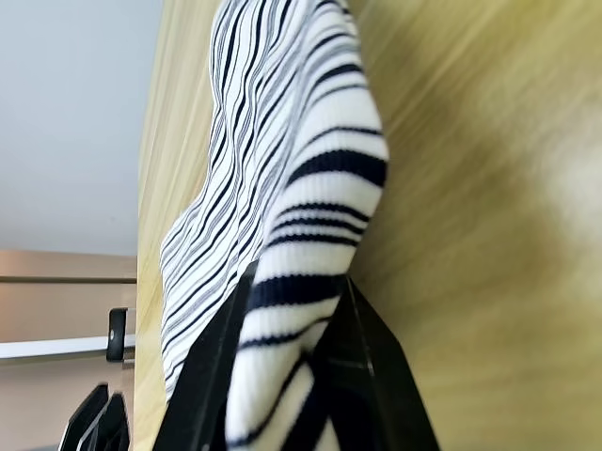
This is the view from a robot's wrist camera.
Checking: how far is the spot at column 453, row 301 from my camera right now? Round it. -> 3 inches
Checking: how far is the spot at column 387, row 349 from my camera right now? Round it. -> 3 inches
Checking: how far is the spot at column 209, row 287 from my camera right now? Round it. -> 8 inches
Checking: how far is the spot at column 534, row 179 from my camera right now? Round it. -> 3 inches
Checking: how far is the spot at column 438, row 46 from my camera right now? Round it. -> 3 inches
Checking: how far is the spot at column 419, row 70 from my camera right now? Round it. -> 4 inches
